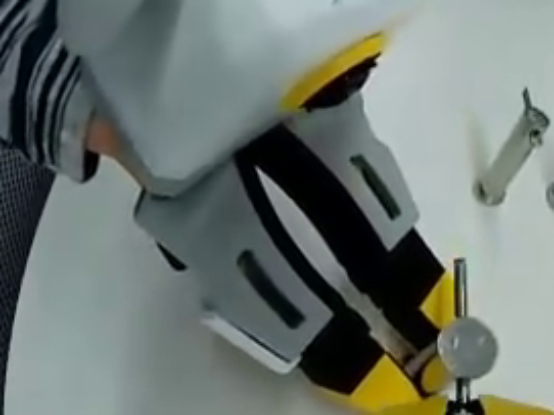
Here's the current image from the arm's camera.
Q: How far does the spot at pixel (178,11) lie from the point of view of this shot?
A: 6.8 centimetres
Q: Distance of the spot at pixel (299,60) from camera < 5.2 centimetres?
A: No
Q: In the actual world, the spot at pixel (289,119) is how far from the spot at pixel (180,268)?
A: 5.6 centimetres
